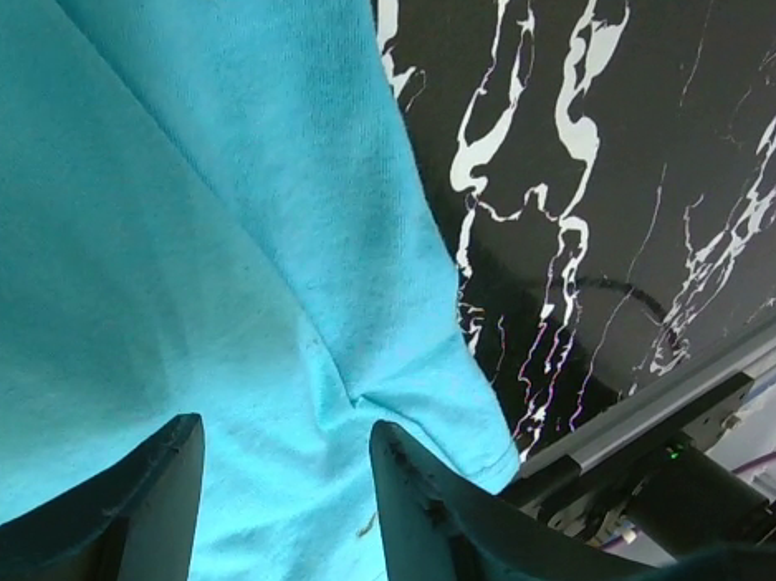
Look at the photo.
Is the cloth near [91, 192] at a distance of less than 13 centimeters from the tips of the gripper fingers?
yes
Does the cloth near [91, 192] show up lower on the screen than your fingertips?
no
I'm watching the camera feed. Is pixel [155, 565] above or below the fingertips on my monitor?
below
